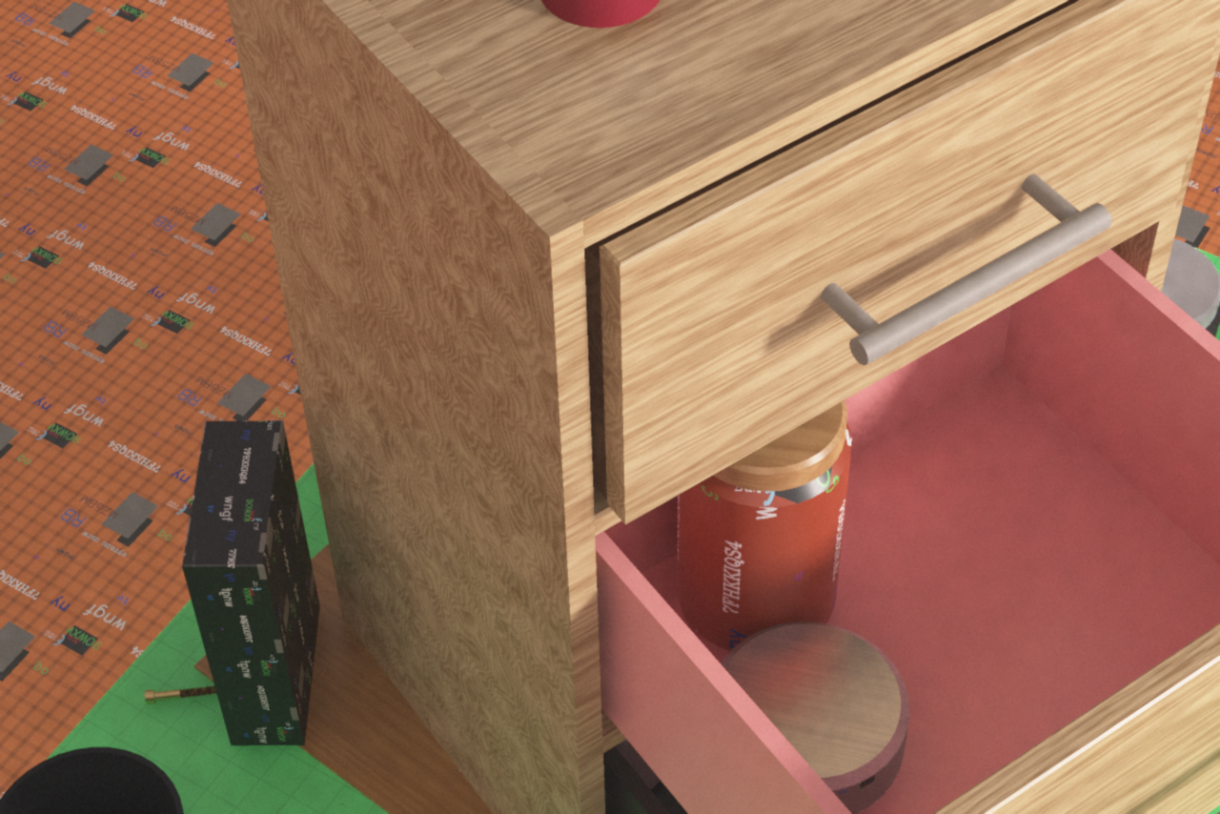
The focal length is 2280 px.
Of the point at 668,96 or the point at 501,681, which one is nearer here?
the point at 668,96

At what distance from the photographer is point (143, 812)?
1.105m

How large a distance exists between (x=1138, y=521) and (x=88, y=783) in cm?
51.4

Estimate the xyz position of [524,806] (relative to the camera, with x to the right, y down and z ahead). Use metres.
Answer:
(-0.042, 0.195, 1.111)

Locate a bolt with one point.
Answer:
[176, 694]

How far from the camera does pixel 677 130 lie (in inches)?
30.72

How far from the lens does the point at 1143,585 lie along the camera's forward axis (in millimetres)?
1042

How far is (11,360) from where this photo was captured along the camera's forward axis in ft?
7.743

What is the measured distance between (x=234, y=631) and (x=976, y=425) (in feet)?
1.234

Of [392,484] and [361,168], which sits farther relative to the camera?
[392,484]

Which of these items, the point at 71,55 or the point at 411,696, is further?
the point at 71,55

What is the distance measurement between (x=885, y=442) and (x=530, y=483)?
27.4 centimetres

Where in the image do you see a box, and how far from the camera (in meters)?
(253, 581), 1.087 meters

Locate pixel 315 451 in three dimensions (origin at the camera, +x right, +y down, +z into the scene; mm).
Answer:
(-147, 22, 1136)

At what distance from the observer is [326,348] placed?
1034mm

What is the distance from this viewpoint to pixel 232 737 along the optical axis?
47.00 inches

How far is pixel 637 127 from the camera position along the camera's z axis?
2.564 feet

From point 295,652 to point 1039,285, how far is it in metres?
0.446

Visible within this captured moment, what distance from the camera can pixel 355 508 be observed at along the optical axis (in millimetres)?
1121
